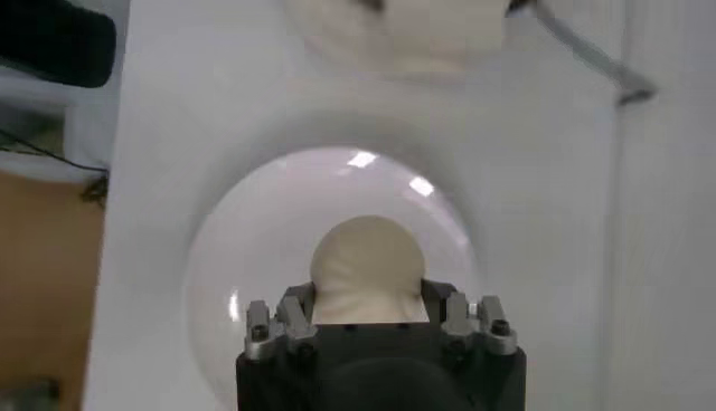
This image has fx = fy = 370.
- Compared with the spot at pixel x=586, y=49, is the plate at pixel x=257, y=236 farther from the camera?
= no
